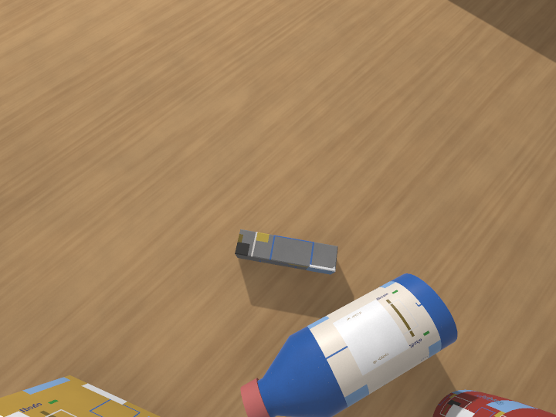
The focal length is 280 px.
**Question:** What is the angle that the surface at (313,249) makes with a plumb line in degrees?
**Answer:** approximately 90 degrees

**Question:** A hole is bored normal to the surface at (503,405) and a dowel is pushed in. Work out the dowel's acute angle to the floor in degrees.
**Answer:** approximately 2 degrees

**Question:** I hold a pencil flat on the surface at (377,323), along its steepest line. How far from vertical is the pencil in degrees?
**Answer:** approximately 65 degrees

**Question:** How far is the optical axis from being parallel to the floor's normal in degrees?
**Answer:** approximately 20 degrees

